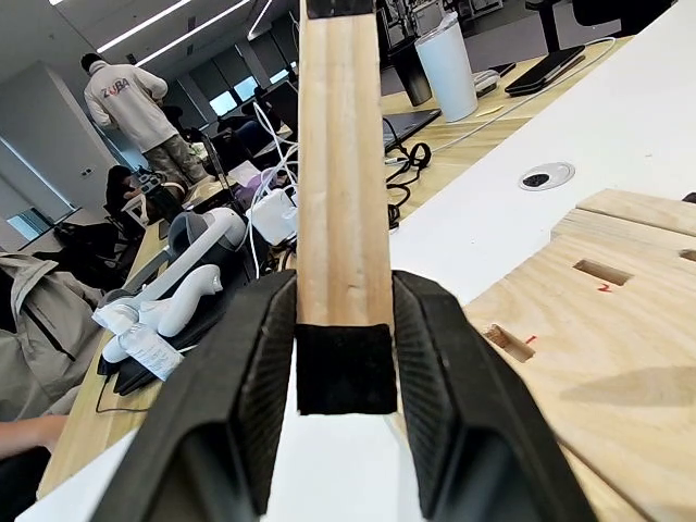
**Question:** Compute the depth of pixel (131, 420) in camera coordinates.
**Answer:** 428 mm.

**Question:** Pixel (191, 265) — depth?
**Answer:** 557 mm.

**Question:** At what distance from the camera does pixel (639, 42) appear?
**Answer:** 539 mm.

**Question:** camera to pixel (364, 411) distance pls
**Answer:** 91 mm.

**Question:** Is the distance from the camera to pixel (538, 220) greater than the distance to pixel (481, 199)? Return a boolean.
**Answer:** False

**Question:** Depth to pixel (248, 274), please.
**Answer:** 548 mm.

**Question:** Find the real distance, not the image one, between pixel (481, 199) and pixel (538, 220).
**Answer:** 93 mm.

